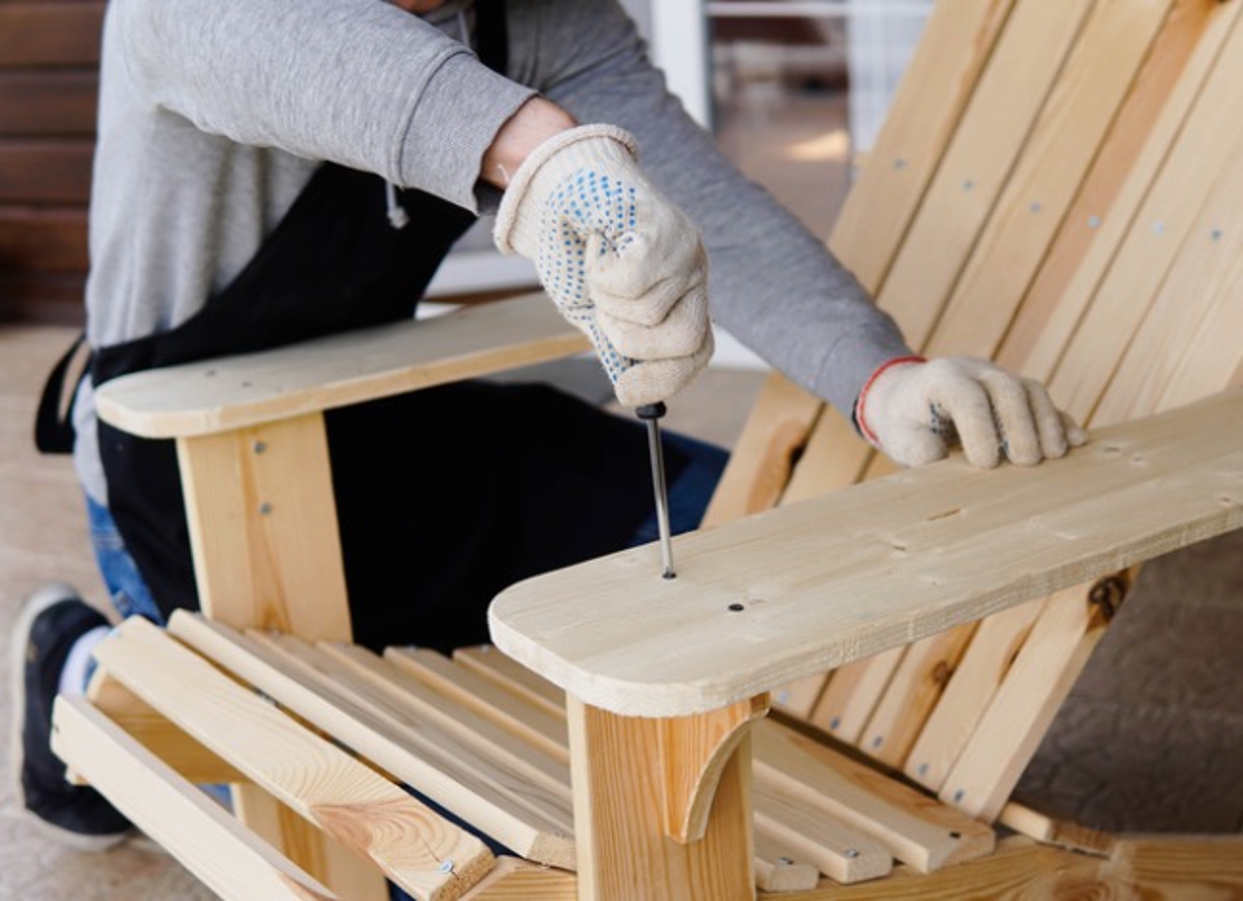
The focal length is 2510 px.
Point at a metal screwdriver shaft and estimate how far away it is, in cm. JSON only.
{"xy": [658, 483], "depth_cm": 153.9}
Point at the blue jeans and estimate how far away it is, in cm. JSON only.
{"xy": [683, 519], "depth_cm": 217.6}
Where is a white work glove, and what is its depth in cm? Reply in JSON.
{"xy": [612, 259], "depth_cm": 148.3}
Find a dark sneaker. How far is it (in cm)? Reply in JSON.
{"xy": [35, 724], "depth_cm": 222.8}
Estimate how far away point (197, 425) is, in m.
1.838
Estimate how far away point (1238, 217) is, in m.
1.885
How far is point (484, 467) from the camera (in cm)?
216.1
